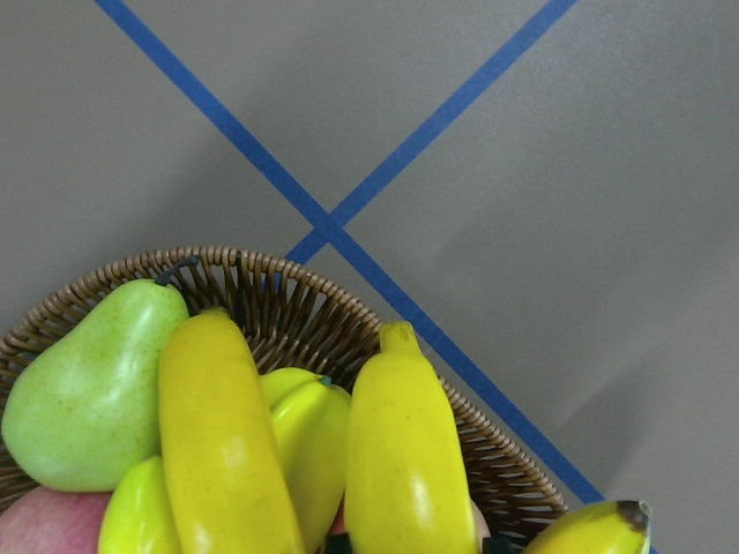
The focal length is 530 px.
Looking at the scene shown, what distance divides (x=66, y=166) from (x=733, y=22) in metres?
0.35

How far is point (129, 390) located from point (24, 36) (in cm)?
19.5

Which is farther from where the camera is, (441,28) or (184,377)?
(441,28)

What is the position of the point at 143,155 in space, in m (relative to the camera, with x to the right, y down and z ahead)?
(-0.115, -0.061, 0.272)

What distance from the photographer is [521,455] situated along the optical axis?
237 mm

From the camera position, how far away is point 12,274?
0.897ft

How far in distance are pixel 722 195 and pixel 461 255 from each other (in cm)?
14.1

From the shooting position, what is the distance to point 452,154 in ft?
0.90

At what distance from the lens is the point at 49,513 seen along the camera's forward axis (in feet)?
0.68

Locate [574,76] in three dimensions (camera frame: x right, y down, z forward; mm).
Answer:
(105, -102, 274)

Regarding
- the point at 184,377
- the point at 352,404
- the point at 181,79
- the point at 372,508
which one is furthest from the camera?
the point at 181,79

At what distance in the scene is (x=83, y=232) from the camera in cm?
27.3

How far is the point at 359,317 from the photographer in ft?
0.77

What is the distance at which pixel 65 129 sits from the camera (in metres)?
0.27

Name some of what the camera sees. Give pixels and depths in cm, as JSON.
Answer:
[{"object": "green pear", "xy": [88, 386], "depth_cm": 20.3}, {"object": "bananas", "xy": [400, 456], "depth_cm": 14.3}]

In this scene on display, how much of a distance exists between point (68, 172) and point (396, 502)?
0.24m

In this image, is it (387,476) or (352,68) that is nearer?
(387,476)

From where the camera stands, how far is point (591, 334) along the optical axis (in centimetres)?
28.0
